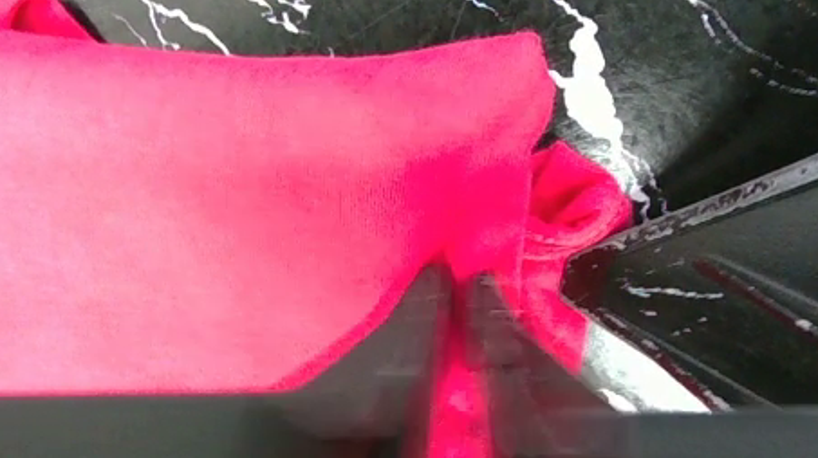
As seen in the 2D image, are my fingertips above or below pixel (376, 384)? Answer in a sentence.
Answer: The fingertips appear above pixel (376, 384) in the 2D image.
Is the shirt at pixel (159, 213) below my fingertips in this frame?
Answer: No.
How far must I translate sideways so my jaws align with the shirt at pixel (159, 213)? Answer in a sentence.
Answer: I'd say 6.1 centimeters to the left.
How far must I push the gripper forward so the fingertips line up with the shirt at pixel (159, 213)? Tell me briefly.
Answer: About 0.8 centimeters, forward only.
